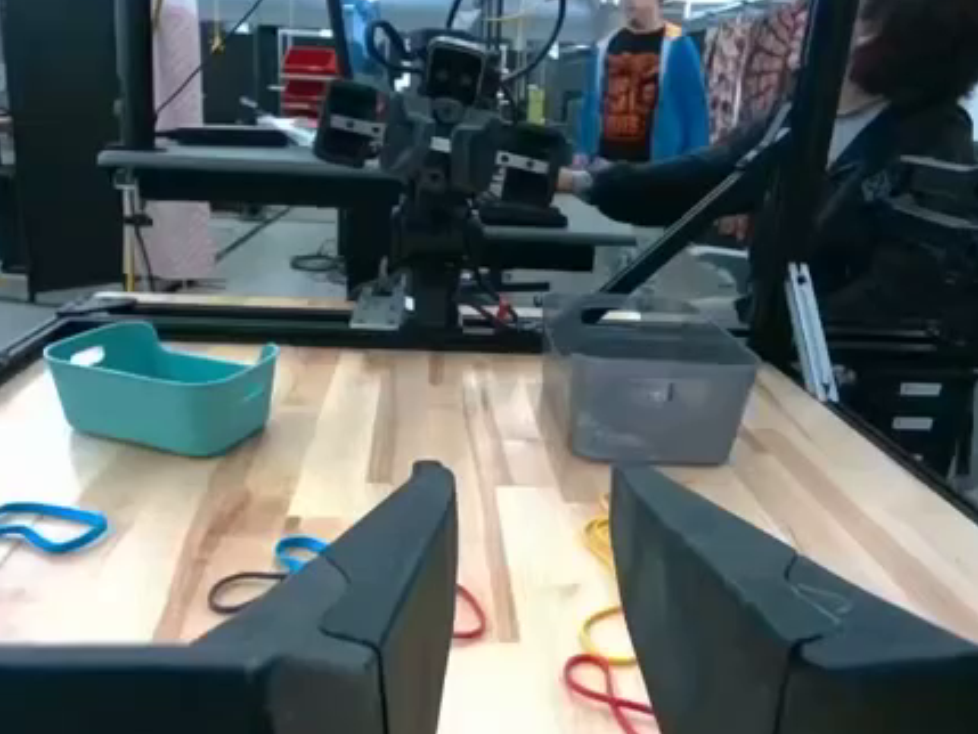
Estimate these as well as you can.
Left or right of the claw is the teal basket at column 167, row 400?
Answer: left
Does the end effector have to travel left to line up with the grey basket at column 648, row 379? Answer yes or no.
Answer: no
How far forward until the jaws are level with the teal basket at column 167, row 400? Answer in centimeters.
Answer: 35.5 centimeters
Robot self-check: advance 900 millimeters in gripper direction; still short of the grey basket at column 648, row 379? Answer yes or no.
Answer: no
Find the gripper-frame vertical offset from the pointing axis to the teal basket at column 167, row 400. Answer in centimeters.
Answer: down 13.5 centimeters
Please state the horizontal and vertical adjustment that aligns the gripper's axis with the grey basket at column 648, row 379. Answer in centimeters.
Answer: right 11.3 centimeters; down 13.1 centimeters
